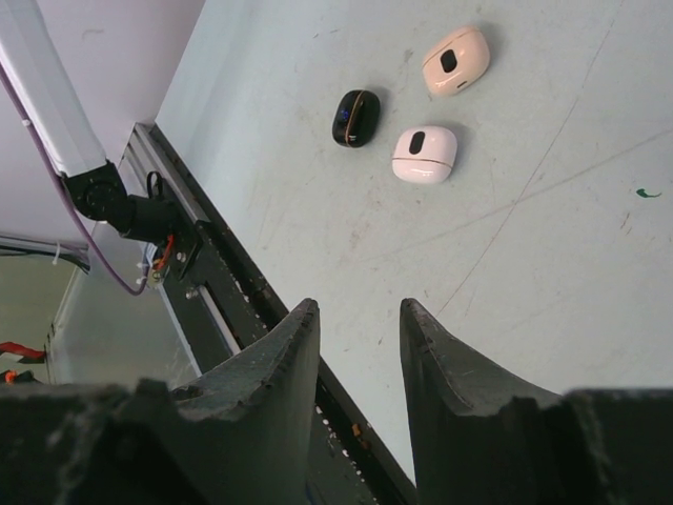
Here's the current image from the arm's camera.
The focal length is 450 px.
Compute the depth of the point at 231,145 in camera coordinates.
Roughly 60.1 centimeters.

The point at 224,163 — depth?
Somewhere near 60.9 centimeters.

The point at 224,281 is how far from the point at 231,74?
Approximately 29.3 centimeters.

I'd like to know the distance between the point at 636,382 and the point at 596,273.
Just about 6.5 centimeters.

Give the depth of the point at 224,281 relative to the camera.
Depth: 55.4 centimeters.

